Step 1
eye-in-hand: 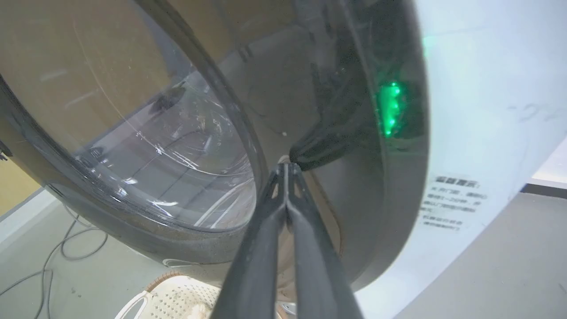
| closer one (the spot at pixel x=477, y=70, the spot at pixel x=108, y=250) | the spot at pixel x=477, y=70 |
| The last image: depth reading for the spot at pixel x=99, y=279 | 23.2 in |
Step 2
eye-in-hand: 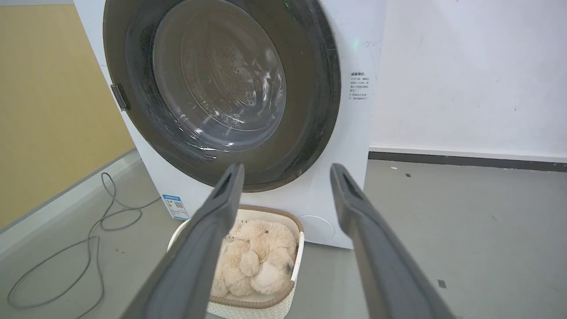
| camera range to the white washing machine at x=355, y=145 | 17.0 in |
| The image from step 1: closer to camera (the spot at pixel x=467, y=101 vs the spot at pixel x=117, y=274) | the spot at pixel x=467, y=101 |
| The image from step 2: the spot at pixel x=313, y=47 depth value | 13.0 in |
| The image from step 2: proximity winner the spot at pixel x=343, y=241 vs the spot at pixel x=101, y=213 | the spot at pixel x=343, y=241 |
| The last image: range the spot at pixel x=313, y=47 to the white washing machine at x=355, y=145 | 7.9 in |
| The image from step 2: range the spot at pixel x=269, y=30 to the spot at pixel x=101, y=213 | 39.4 in |
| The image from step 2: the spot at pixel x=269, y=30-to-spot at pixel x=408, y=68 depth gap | 16.8 in |
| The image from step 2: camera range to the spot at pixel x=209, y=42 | 17.3 in |
